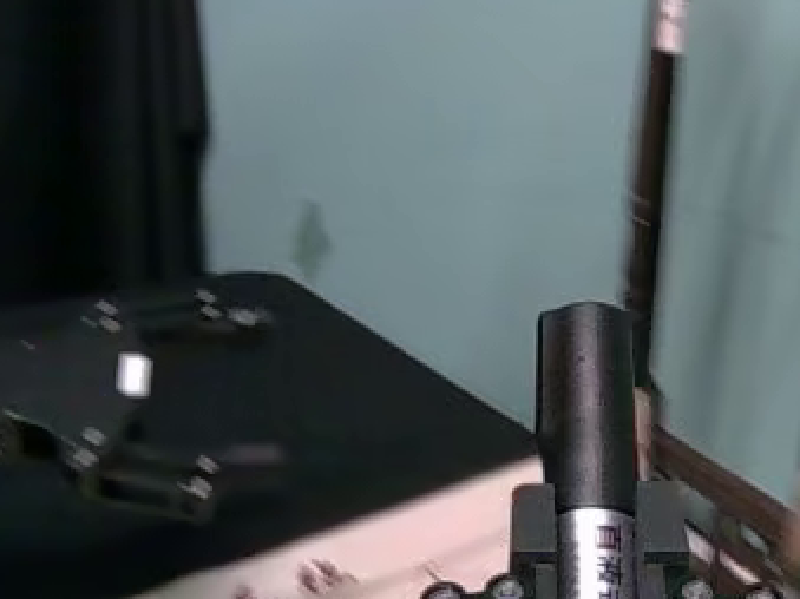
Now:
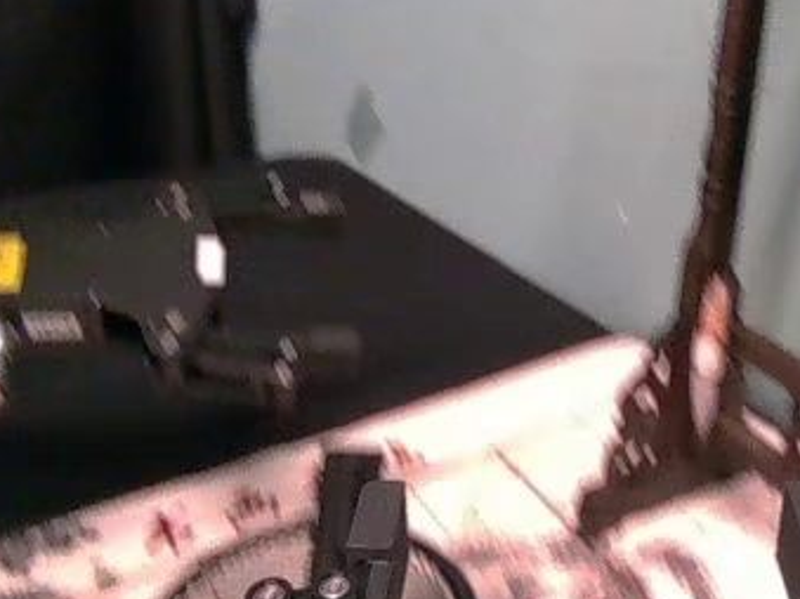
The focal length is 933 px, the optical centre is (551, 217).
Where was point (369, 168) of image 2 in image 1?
[315, 283]
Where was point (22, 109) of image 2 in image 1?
out of view
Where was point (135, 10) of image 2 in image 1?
[88, 130]
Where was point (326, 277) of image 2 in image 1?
[266, 393]
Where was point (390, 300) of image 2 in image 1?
[329, 416]
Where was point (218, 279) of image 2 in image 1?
[141, 394]
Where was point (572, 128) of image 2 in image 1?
[510, 243]
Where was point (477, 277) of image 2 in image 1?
[419, 392]
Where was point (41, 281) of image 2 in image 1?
out of view
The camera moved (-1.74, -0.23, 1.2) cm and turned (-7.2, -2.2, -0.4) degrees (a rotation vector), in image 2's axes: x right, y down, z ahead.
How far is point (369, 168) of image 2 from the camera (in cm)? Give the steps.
In image 1: (315, 283)
Lens distortion: small
Without the rotation = (315, 283) rotated by (7.2, 2.2, 0.4) degrees = (353, 164)
Disparity in x = 353 - 369 = -16 px
Pixels from centre = 353 - 551 = -198 px
Depth = (focal length × move right - pixels from centre × move ahead) / disparity = (933 × (-1.74) - (-198) × 1.2) / (-16) = (-1623.42 - (-237.6)) / (-16) = -1385.82 / (-16) = 86.6 cm
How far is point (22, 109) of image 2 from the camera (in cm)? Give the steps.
In image 1: out of view, so can't triangulate
Depth ≈ 90.6 cm
